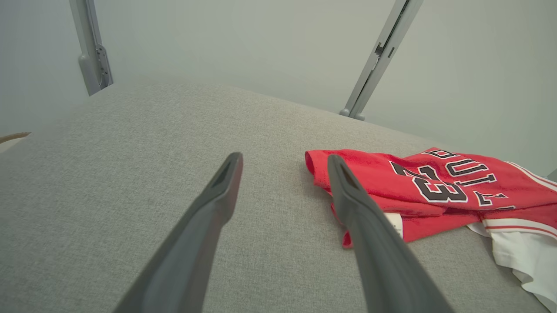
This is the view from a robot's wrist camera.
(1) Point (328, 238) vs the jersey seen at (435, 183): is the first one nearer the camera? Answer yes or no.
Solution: Yes
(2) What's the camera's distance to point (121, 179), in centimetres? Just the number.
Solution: 23.7
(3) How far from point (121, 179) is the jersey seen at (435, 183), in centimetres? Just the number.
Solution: 40.4
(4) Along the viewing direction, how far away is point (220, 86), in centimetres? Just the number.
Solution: 47.4
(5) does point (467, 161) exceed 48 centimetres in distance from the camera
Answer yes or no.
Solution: No
